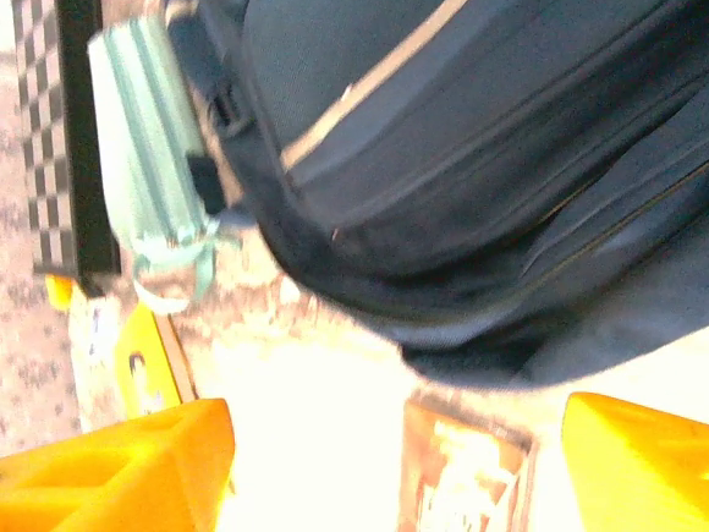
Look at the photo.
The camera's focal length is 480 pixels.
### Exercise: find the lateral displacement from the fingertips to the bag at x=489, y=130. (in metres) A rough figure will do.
Looks like 0.03 metres to the right.

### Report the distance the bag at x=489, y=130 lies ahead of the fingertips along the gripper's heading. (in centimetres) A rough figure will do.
That'd be 10 centimetres.

